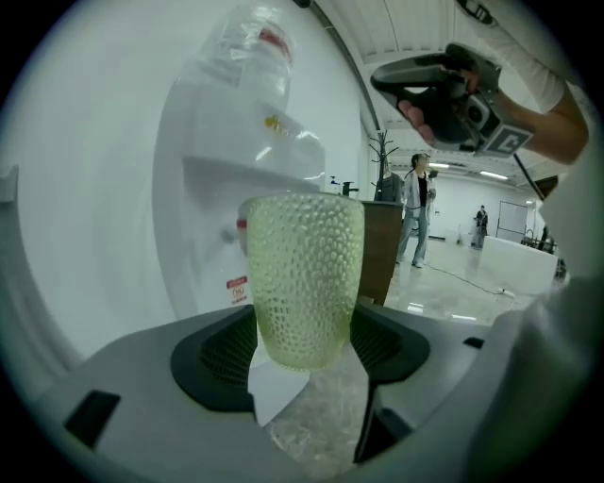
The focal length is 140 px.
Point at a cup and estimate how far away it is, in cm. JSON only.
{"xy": [304, 278], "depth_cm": 6.2}
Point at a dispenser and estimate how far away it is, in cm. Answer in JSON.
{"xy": [218, 218], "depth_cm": 16.1}
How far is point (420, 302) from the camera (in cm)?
99.2
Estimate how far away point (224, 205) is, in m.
0.162
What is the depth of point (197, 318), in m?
0.054
